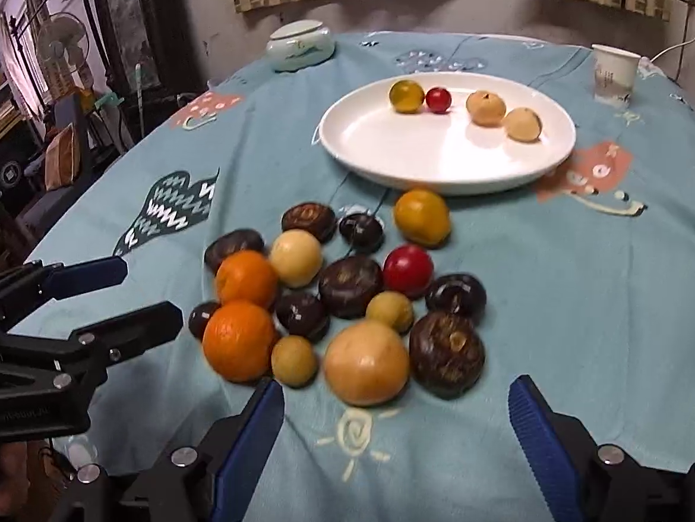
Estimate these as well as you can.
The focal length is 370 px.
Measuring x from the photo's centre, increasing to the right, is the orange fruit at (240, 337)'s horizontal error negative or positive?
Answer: Negative.
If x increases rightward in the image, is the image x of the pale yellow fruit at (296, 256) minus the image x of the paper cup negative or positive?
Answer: Negative.
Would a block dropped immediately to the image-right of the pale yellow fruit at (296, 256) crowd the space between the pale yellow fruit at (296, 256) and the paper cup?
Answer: Yes.
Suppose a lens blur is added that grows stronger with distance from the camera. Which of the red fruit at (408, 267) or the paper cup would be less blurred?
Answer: The red fruit.
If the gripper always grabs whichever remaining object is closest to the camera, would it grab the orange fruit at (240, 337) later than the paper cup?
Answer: No.
